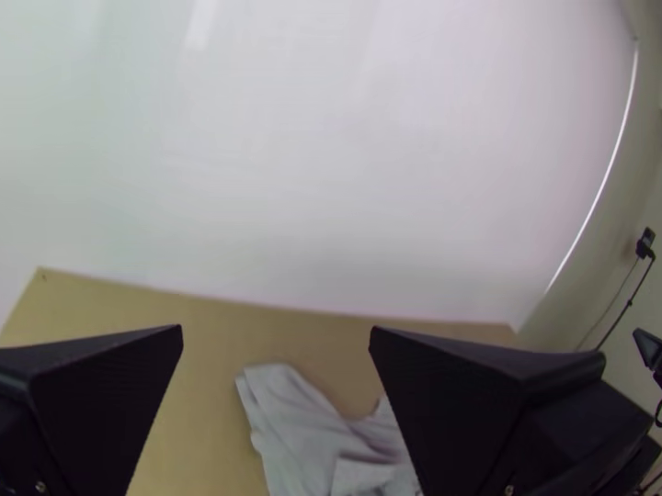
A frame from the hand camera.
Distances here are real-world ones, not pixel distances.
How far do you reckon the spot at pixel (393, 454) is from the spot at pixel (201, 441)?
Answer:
approx 26.3 cm
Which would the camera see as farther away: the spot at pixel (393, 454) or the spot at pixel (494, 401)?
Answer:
The spot at pixel (393, 454), I'd say.
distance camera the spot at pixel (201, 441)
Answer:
It's roughly 30.1 cm from the lens.
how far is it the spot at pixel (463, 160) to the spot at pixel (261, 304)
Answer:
About 46.6 cm.
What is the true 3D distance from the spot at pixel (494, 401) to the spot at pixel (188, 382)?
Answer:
40.7 cm or so.
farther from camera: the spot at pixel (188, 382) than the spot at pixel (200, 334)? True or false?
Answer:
False.
